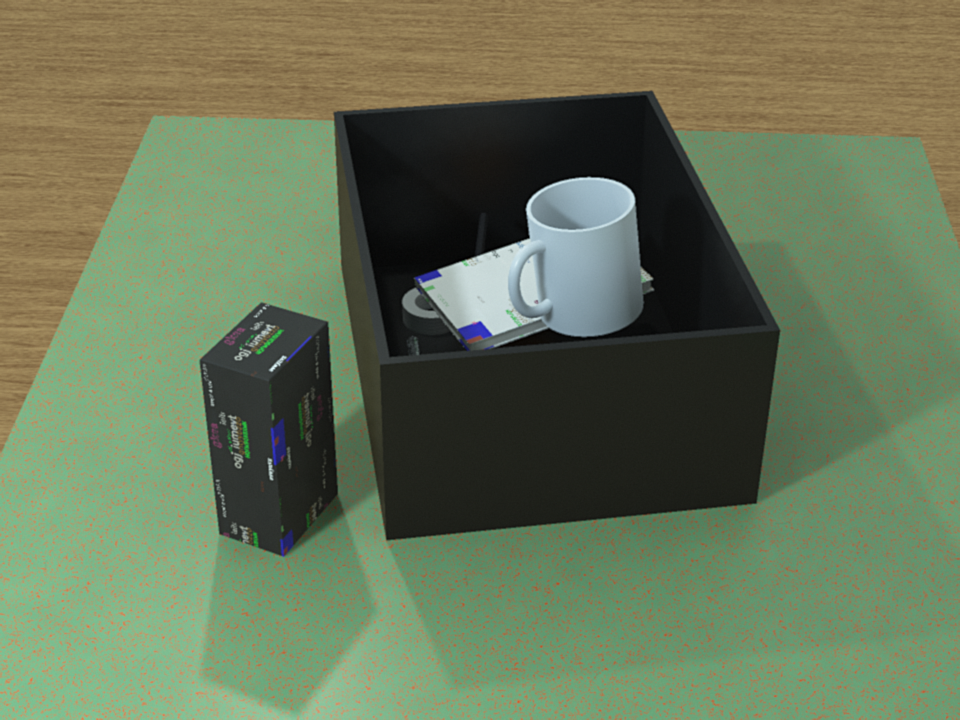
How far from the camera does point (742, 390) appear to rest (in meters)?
1.26

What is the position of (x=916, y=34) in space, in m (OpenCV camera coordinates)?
(0.951, -0.709, 3.604)

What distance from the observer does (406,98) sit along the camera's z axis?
3339 mm

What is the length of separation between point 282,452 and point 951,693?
1.676ft

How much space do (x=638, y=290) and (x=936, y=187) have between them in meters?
0.55

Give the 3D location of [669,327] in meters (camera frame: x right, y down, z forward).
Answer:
(0.175, -0.030, 1.530)

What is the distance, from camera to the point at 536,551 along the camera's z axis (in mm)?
1284

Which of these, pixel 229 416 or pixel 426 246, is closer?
pixel 229 416

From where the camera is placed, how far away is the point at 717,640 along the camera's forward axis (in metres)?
1.21

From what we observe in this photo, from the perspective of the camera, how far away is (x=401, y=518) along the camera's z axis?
128.3 cm

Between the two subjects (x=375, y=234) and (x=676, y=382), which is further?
(x=375, y=234)

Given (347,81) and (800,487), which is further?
(347,81)

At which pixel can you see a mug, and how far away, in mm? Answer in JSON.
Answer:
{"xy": [583, 261], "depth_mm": 1299}

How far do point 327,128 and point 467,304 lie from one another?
1.713 ft

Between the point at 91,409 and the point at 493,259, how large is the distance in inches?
14.64

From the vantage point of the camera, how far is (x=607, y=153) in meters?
1.58

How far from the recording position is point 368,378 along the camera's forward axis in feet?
4.39

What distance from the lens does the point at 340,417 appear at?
1421mm
